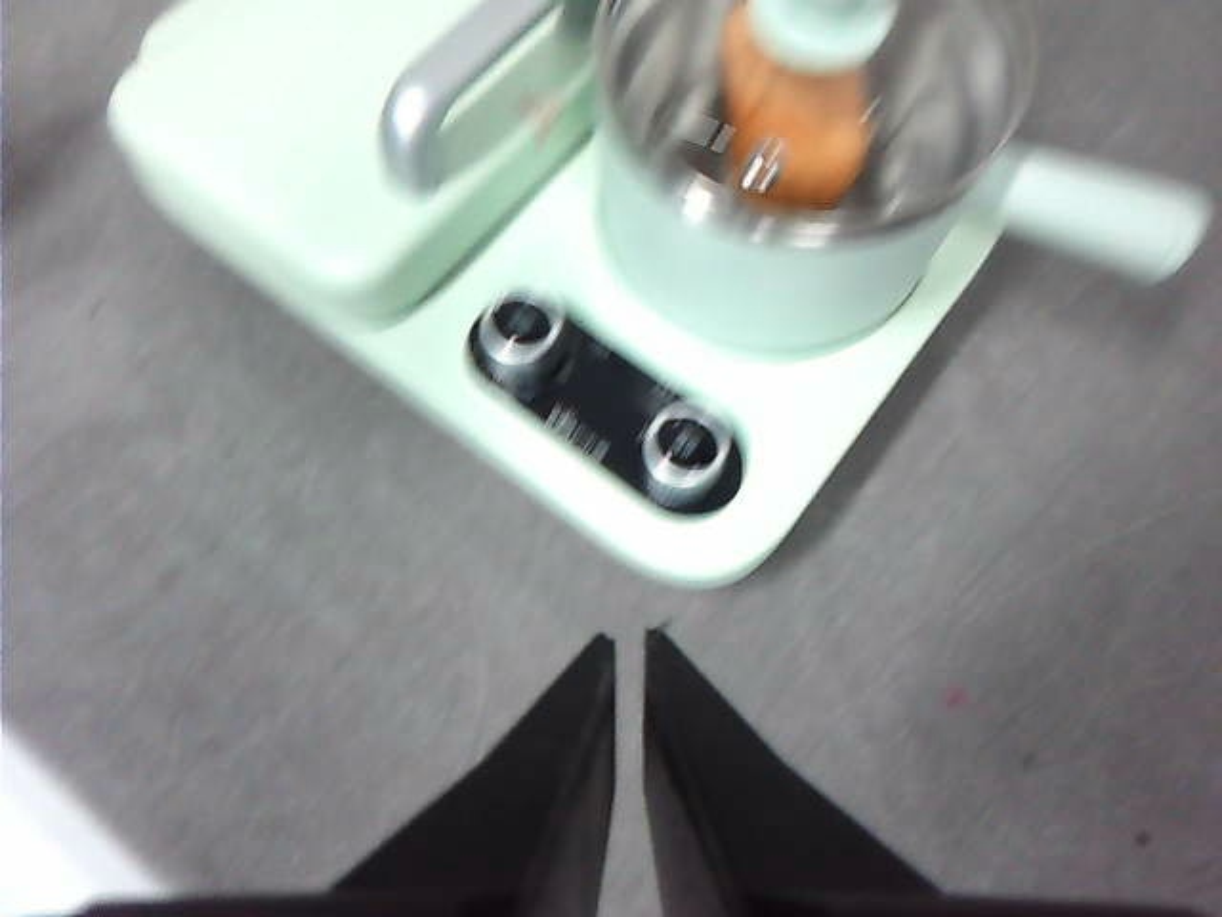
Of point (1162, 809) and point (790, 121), point (790, 121) is higher.
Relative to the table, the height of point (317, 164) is 92 mm.
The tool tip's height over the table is 256 mm.
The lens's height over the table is 381 mm.
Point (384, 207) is 91 mm above the table.
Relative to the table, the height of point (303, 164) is 92 mm.
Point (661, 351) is 56 mm above the table.
